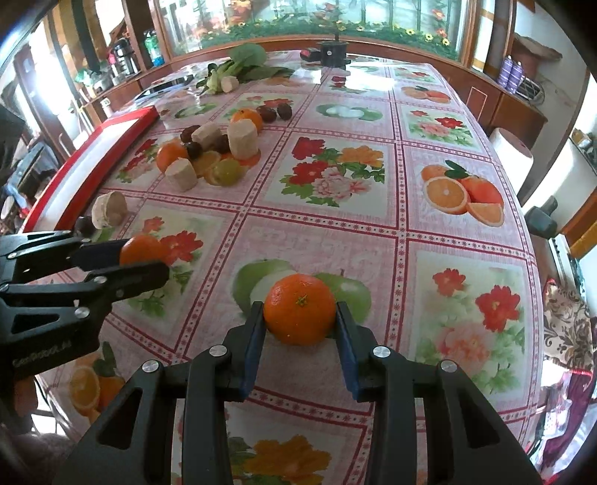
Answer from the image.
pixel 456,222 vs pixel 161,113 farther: pixel 161,113
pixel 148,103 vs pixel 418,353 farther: pixel 148,103
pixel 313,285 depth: 0.106 m
